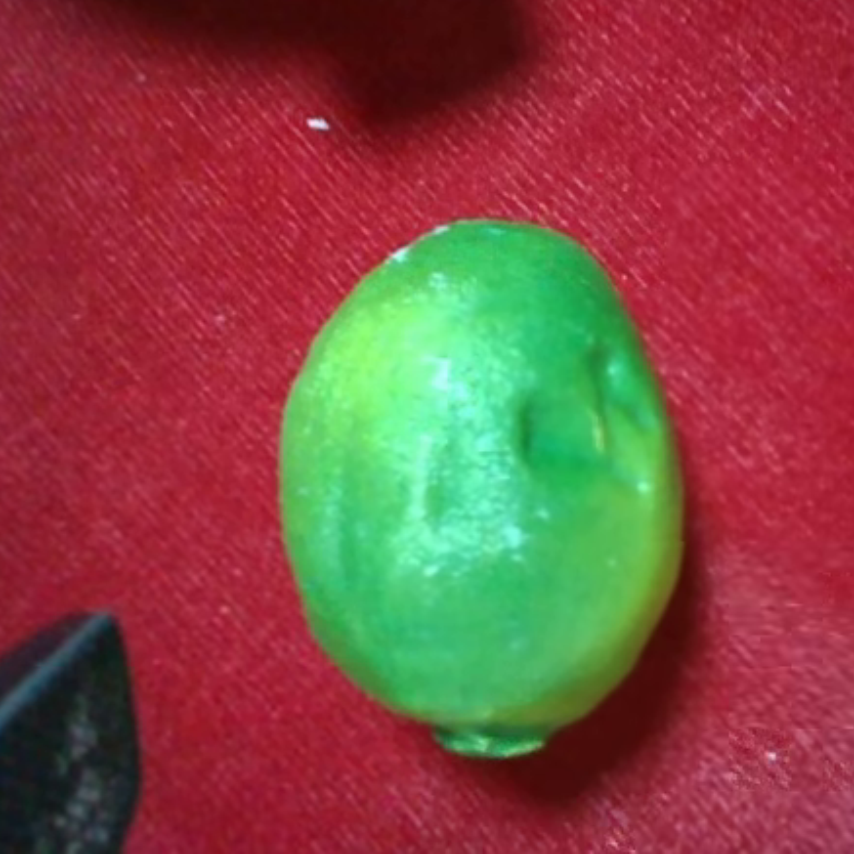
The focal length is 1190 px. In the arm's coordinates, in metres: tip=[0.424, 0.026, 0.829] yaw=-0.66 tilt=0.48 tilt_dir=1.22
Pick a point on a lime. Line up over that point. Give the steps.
Lime: pixel (483, 473)
Where the gripper would land: (605, 620)
Error right in the picture ~ -0.017 m
Error up in the picture ~ 0.020 m
Picture right, in the arm's axes = (cos(yaw), sin(yaw)) = (cos(-0.66), sin(-0.66)) = (0.790, -0.613)
Picture up, in the arm's axes = (-sin(yaw), cos(yaw)) = (0.613, 0.790)
Move = error right * picture right + error up * picture up = -0.017 * (0.790, -0.613) + 0.020 * (0.613, 0.790) = (-0.001, 0.026) m
Target = tip + move = (0.424, 0.026) + (-0.001, 0.026) = (0.423, 0.052) m
Distance to move = sqrt((-0.001)**2 + 0.026**2) = 0.026 m
Lined up to begin with (within 0.02 m)? 0.026 >= 0.02, so no
